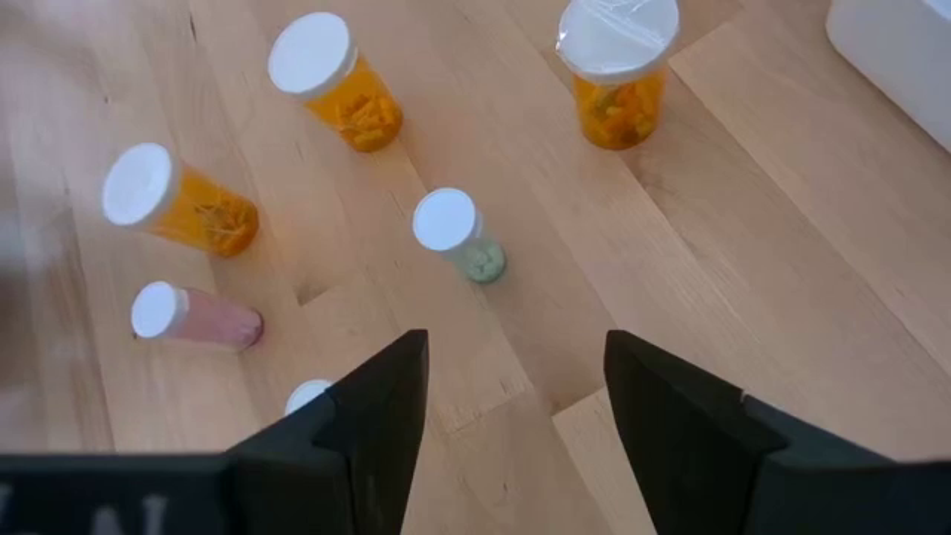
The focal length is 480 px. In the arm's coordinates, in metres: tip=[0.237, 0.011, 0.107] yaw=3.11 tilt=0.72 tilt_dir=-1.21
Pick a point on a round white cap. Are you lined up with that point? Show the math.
Round white cap: pixel (159, 306)
Spot straight below the gripper: (579, 380)
Gap right in the image ≈ -0.179 m
Gap up in the image ≈ 0.030 m
Image right, in the arm's axes = (cos(yaw), sin(yaw)) = (cos(3.11), sin(3.11)) = (-1.000, 0.032)
Image up, in the arm's axes = (-sin(yaw), cos(yaw)) = (-0.032, -1.000)
Move = gap right · image right + gap up · image up = -0.179 · (-1.000, 0.032) + 0.030 · (-0.032, -1.000) = (0.178, -0.036) m
Target = tip + move = (0.237, 0.011) + (0.178, -0.036) = (0.415, -0.025) m
Length of the move = √(0.178² + (-0.036)²) = 0.182 m
Lined up (within 0.02 m)? 0.182 ≥ 0.02, so no
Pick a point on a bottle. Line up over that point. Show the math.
Bottle: pixel (450, 232)
Spot straight below the gripper: (579, 380)
Gap right in the image ≈ -0.039 m
Gap up in the image ≈ 0.053 m
Image right, in the arm's axes = (cos(yaw), sin(yaw)) = (cos(3.11), sin(3.11)) = (-1.000, 0.032)
Image up, in the arm's axes = (-sin(yaw), cos(yaw)) = (-0.032, -1.000)
Move = gap right · image right + gap up · image up = -0.039 · (-1.000, 0.032) + 0.053 · (-0.032, -1.000) = (0.037, -0.054) m
Target = tip + move = (0.237, 0.011) + (0.037, -0.054) = (0.274, -0.043) m
Length of the move = √(0.037² + (-0.054)²) = 0.065 m
Lined up already (within 0.02 m)? 0.065 ≥ 0.02, so no
